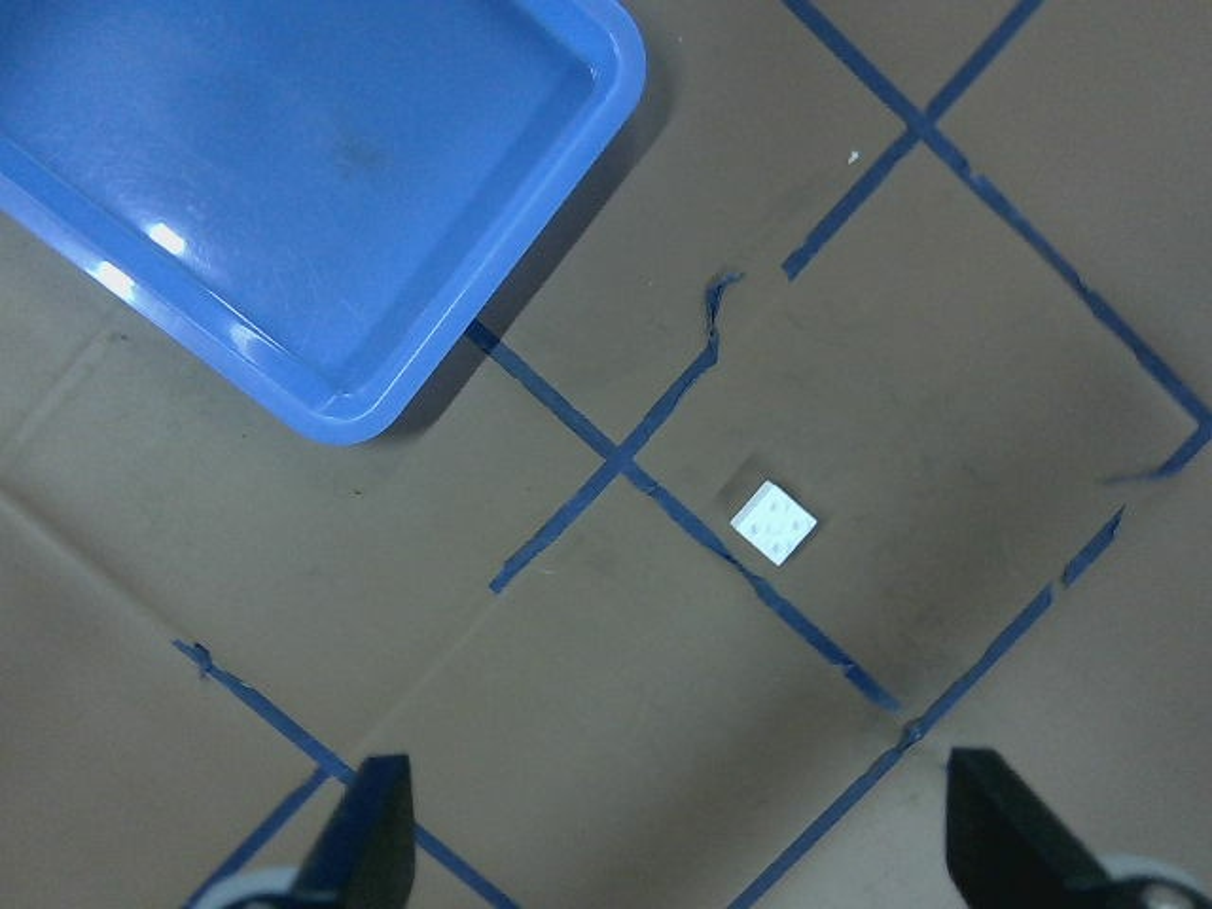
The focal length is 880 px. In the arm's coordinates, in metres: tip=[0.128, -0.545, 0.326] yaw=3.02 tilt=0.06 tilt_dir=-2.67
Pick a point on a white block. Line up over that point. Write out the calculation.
White block: pixel (771, 519)
Going straight down, the gripper lands at: (604, 512)
Offset right in the image ~ 0.089 m
Offset up in the image ~ -0.003 m
Image right, in the arm's axes = (cos(yaw), sin(yaw)) = (cos(3.02), sin(3.02)) = (-0.993, 0.121)
Image up, in the arm's axes = (-sin(yaw), cos(yaw)) = (-0.121, -0.993)
Move = offset right * image right + offset up * image up = 0.089 * (-0.993, 0.121) + (-0.003) * (-0.121, -0.993) = (-0.088, 0.014) m
Target = tip + move = (0.128, -0.545) + (-0.088, 0.014) = (0.040, -0.531) m
Distance to move = sqrt((-0.088)**2 + 0.014**2) = 0.089 m
Already lined up (within 0.02 m)? 0.089 >= 0.02, so no
